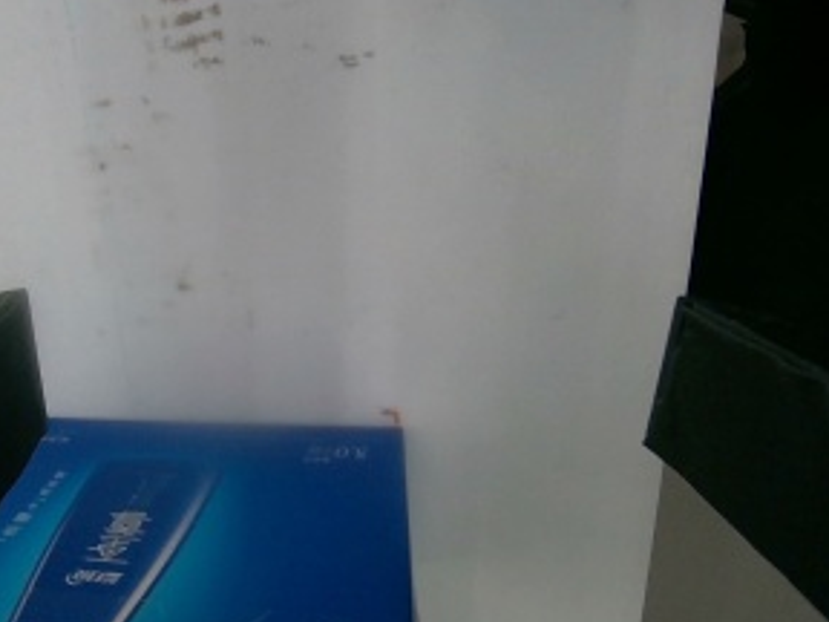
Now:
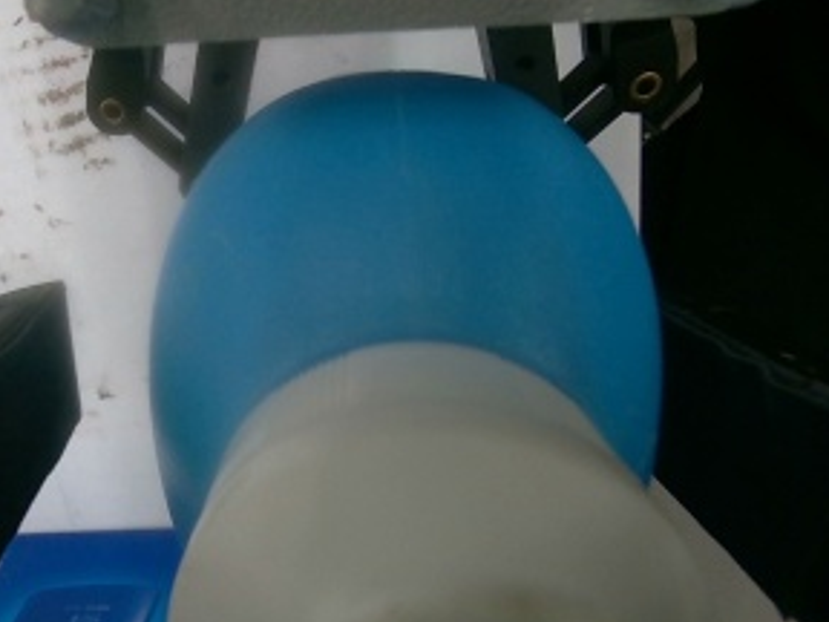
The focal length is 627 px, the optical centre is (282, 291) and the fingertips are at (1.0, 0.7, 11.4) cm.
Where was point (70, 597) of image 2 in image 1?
[139, 465]
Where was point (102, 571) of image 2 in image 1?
[166, 448]
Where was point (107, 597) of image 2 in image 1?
[175, 468]
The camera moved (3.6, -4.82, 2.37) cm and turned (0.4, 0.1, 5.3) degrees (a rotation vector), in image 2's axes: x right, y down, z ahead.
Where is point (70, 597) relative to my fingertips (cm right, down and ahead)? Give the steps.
In image 1: (139, 465)
Lens distortion: small
Without the rotation = (139, 465) rotated by (-0.4, -0.1, -5.3) degrees = (154, 482)
Disparity in y = 482 - 597 = -115 px
Pixels from centre = 482 - 291 = 191 px
Depth = (focal length * move down - pixels from centre * move ahead) / disparity = (627 * (-4.82) - 191 * 2.37) / (-115) = (-3022.14 - 452.67) / (-115) = -3474.81 / (-115) = 30.2 cm
Right of the camera ~ -10.3 cm
Down from the camera ~ 14.9 cm
From the fingertips = (right, down, depth) - fingertips = (-10.3, 14.9, 30.2) - (1.0, 0.7, 11.4) = (-11.3, 14.2, 18.8) cm
Between the fingers? no
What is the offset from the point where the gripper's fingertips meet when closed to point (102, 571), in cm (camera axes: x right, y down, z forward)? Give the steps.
In image 1: (166, 448)
Lens distortion: small
Without the rotation = (166, 448) rotated by (-0.4, -0.1, -5.3) degrees = (180, 463)
Disparity in y = 463 - 571 = -108 px
Pixels from centre = 463 - 291 = 172 px
Depth = (focal length * move down - pixels from centre * move ahead) / disparity = (627 * (-4.82) - 172 * 2.37) / (-108) = (-3022.14 - 407.64) / (-108) = -3429.78 / (-108) = 31.8 cm
Right of the camera = (x - centre x) * depth / focal length = (102 - 282) * 31.8 / 627 = -9.1 cm
Down from the camera = (y - centre y) * depth / focal length = (571 - 291) * 31.8 / 627 = 14.2 cm
From the fingertips = (right, down, depth) - fingertips = (-9.1, 14.2, 31.8) - (1.0, 0.7, 11.4) = (-10.1, 13.5, 20.4) cm
Between the fingers? no
